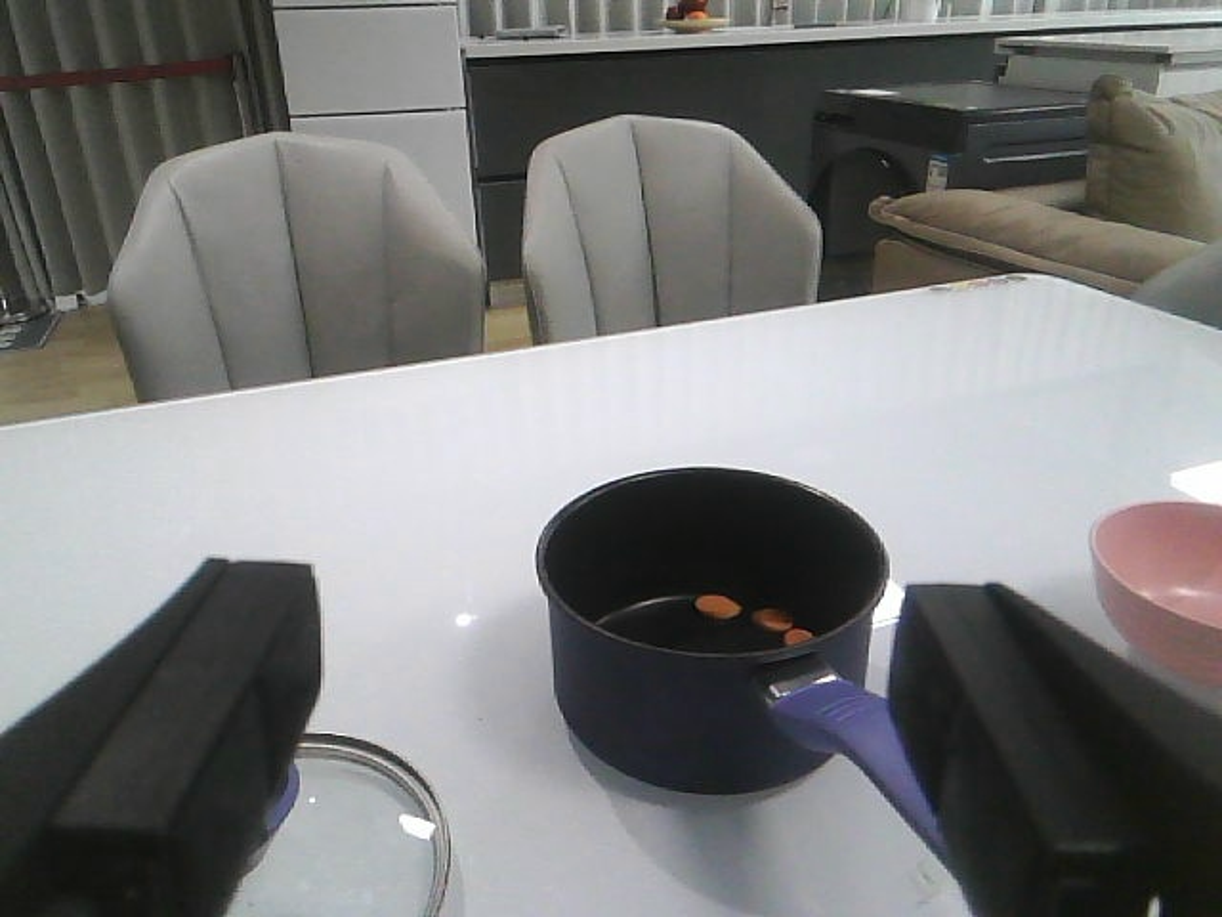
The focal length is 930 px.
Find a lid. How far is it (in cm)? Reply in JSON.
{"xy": [354, 841], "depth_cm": 41.0}
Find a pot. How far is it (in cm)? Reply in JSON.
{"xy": [650, 698], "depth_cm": 40.3}
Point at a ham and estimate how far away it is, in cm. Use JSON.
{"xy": [774, 619], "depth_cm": 52.3}
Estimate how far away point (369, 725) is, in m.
0.475
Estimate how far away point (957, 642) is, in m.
0.091
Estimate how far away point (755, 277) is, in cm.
145.6
